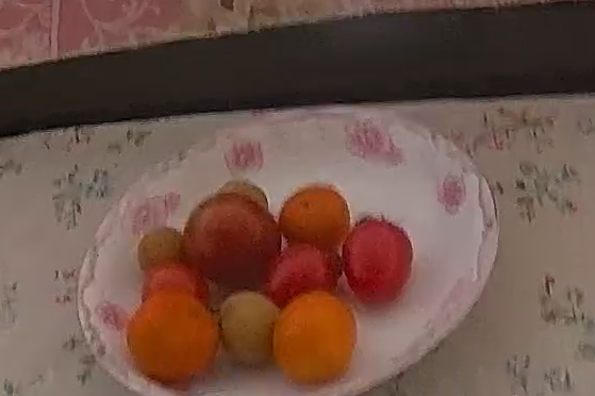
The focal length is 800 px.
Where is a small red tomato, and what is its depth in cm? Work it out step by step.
Location: (374, 251)
Endpoints: (377, 218), (377, 303)
Apparent size = 303 - 218 = 85 px
Actual size: about 3.5 cm
Depth = focal length * actual size / apparent size = 800 * 3.5 / 85 = 32.9 cm
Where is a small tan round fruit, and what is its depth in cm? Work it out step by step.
Location: (250, 314)
Endpoints: (240, 365), (252, 292)
Apparent size = sqrt((252 - 240)^2 + (365 - 292)^2) = 74 px
Actual size: about 2.9 cm
Depth = focal length * actual size / apparent size = 800 * 2.9 / 74 = 31.4 cm
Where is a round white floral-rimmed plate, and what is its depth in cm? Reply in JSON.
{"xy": [398, 170], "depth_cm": 37.9}
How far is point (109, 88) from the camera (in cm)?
48.9
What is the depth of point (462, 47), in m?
0.424
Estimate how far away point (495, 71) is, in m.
0.429
